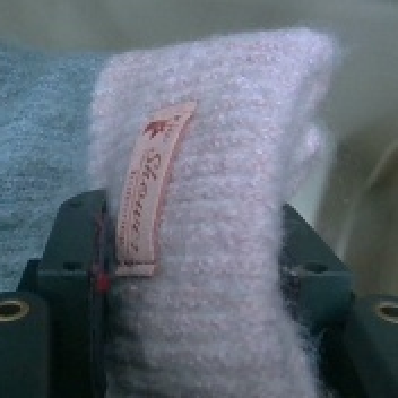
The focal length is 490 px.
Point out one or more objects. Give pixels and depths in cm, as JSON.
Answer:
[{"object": "pink cuff", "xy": [213, 172], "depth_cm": 8.7}]

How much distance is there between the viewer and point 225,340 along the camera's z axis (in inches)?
2.99

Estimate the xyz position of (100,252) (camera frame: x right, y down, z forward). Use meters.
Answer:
(-0.018, 0.010, 0.086)

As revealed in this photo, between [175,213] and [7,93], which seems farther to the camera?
[7,93]

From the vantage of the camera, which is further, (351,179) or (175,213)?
(351,179)

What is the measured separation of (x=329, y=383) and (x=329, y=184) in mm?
111

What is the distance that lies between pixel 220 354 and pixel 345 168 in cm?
12.2

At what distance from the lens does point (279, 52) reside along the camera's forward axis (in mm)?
98

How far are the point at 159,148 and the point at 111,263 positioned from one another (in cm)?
2.3

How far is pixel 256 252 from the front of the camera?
0.080m

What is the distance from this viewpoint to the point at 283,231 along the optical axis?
0.301ft

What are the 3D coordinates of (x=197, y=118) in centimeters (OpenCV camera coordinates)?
(-0.1, -1.5, 9.3)

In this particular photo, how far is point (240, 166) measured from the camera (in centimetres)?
8.6

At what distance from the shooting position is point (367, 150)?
180 mm

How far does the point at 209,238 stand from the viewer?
3.24 inches

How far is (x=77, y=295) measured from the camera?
0.240ft

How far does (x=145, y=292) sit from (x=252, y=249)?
0.019 m

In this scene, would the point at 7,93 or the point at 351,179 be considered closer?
the point at 7,93
